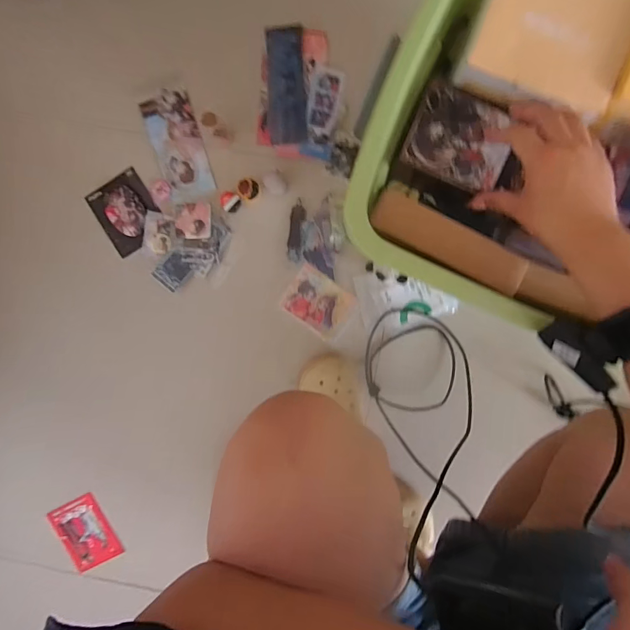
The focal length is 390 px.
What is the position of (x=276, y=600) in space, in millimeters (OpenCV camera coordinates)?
(-23, 172, 237)

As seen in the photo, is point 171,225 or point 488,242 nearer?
point 488,242

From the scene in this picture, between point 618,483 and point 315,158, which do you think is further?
point 315,158

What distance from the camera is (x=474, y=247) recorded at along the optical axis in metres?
0.386

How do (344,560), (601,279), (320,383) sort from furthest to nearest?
1. (320,383)
2. (601,279)
3. (344,560)

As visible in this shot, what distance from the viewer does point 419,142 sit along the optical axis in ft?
1.333

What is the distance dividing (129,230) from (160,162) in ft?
0.399

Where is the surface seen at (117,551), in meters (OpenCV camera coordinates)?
(-0.354, 0.424, 0.705)

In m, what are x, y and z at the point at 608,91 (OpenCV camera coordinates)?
(0.272, -0.207, 0.365)

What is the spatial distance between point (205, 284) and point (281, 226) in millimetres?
157

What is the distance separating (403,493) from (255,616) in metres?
0.488

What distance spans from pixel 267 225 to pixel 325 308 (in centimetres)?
16.4

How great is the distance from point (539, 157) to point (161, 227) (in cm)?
53.2

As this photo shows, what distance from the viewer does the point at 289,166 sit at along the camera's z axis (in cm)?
62.8

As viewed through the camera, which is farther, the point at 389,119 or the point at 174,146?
the point at 174,146

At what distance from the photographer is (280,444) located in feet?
0.814

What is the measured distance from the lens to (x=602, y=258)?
0.316 meters

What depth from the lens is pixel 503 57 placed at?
37.4cm

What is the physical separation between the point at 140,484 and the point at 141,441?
0.259 feet

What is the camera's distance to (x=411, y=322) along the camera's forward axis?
0.643 metres

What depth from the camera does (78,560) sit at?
705mm

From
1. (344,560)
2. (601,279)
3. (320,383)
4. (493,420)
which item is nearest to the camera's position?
(344,560)

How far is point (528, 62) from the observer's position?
368mm
